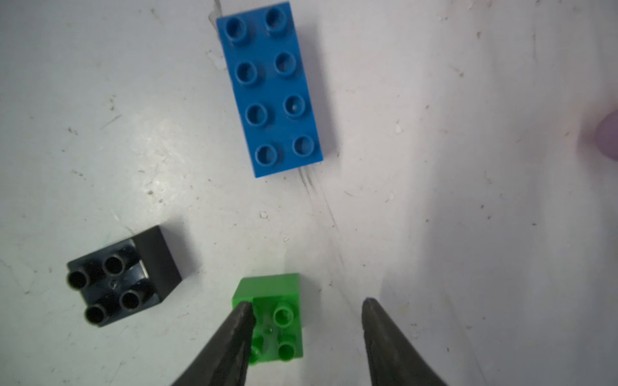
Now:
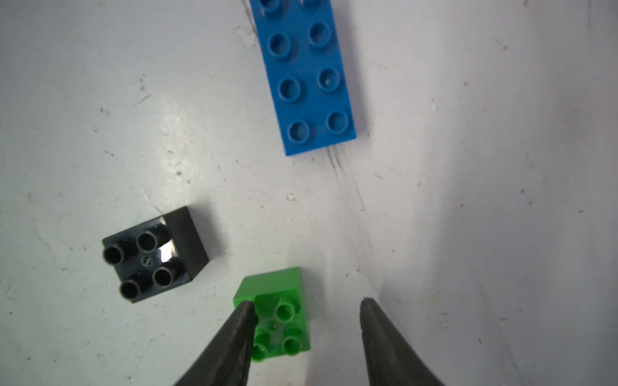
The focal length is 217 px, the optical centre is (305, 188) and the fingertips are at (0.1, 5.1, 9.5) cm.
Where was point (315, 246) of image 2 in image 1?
[289, 263]
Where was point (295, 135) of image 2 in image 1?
[264, 159]
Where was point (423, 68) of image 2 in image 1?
[387, 93]
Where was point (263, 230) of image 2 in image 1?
[236, 248]
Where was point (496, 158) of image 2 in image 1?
[458, 176]
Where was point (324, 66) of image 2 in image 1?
[290, 93]
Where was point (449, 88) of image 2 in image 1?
[413, 111]
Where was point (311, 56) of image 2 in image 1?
[277, 84]
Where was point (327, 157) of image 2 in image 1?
[298, 175]
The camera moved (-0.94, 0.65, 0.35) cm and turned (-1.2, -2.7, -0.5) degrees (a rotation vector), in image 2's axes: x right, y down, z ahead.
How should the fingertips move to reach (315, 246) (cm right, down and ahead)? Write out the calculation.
Match in image 1: (289, 263)
Lens distortion: small
Without the rotation = (289, 263) rotated by (1.2, 2.7, 0.5) degrees = (299, 258)
Disparity in x = 299 - 315 = -16 px
Pixels from centre = 299 - 305 = -6 px
Depth = (focal length × move right - pixels from centre × move ahead) / disparity = (217 × (-0.94) - (-6) × 0.35) / (-16) = (-203.98 - (-2.1)) / (-16) = -201.88 / (-16) = 12.6 cm
Right of the camera ≈ 0.6 cm
Down from the camera ≈ 3.1 cm
Offset = (right, down, depth) - fingertips = (0.6, 3.1, 12.6) - (0.1, 5.1, 9.5) = (0.5, -2.0, 3.1) cm
Between the fingers? no
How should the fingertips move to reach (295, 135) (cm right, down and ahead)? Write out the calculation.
Match in image 1: (264, 159)
Lens distortion: small
Without the rotation = (264, 159) rotated by (1.2, 2.7, 0.5) degrees = (275, 154)
Disparity in x = 275 - 295 = -20 px
Pixels from centre = 275 - 305 = -30 px
Depth = (focal length × move right - pixels from centre × move ahead) / disparity = (217 × (-0.94) - (-30) × 0.35) / (-20) = (-203.98 - (-10.5)) / (-20) = -193.48 / (-20) = 9.7 cm
Right of the camera ≈ -0.4 cm
Down from the camera ≈ -2.2 cm
Offset = (right, down, depth) - fingertips = (-0.4, -2.2, 9.7) - (0.1, 5.1, 9.5) = (-0.5, -7.3, 0.2) cm
Between the fingers? no
